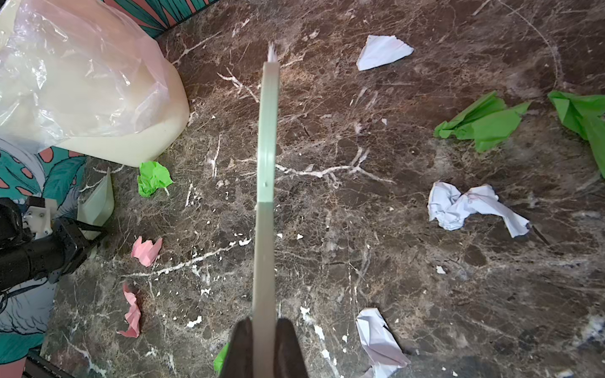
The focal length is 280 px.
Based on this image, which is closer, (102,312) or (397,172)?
(397,172)

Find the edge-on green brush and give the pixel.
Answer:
[266,173]

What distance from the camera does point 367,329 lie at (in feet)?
0.976

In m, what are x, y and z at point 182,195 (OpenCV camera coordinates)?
(-0.213, 0.012, 0.476)

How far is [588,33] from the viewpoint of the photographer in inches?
11.17

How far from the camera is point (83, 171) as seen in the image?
666 mm

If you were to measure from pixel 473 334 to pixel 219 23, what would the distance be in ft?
1.915

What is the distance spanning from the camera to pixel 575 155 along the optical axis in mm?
270

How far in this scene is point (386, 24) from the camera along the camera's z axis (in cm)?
37.1

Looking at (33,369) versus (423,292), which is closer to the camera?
(423,292)

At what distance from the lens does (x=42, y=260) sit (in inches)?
15.77

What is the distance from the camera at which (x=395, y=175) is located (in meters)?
0.328

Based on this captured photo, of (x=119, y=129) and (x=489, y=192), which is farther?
(x=119, y=129)

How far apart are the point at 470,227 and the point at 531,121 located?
0.341 ft

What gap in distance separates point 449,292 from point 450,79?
0.201 m

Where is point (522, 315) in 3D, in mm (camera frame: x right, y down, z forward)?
(172, 93, 263)

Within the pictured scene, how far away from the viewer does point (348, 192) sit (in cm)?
34.7

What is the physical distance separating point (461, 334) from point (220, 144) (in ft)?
1.246
